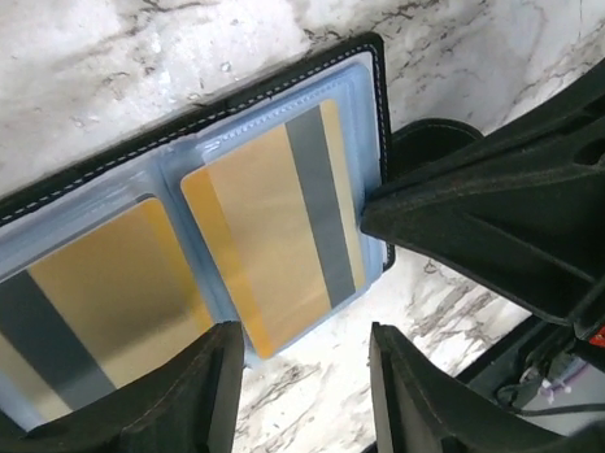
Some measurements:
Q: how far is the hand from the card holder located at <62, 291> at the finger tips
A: Measured from the fingertips, the card holder located at <62, 291> is 2.6in away.
